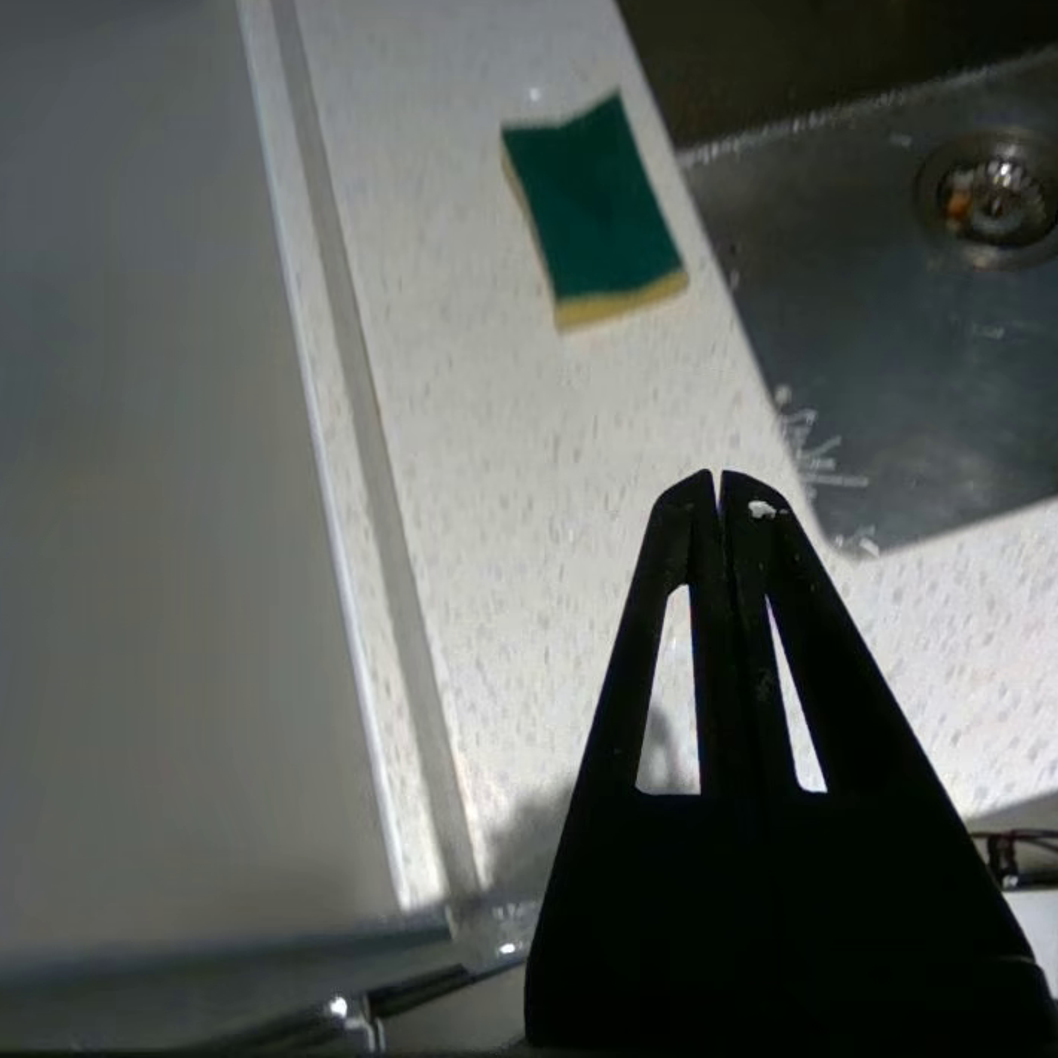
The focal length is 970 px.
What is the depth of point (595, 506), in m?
0.376
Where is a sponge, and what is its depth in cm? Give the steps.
Location: (592, 212)
Endpoints: (532, 230), (653, 190)
Size in pixels = √((653 − 532)² + (230 − 190)²) = 127 px
Actual size ≈ 5.4 cm
Distance = focal length × actual size ÷ size in pixels = 970 × 5.4 ÷ 127 = 41.2 cm
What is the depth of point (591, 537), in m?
0.372
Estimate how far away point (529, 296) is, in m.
0.414
